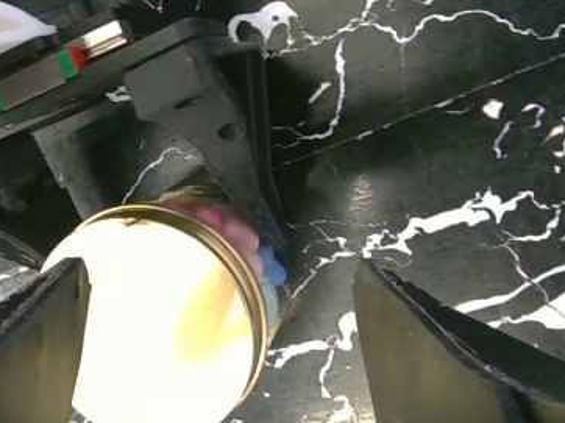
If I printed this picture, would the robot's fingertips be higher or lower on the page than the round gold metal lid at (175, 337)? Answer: higher
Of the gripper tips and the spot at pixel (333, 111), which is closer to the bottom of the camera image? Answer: the gripper tips
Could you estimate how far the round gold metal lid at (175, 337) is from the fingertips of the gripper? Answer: approx. 6.3 centimeters
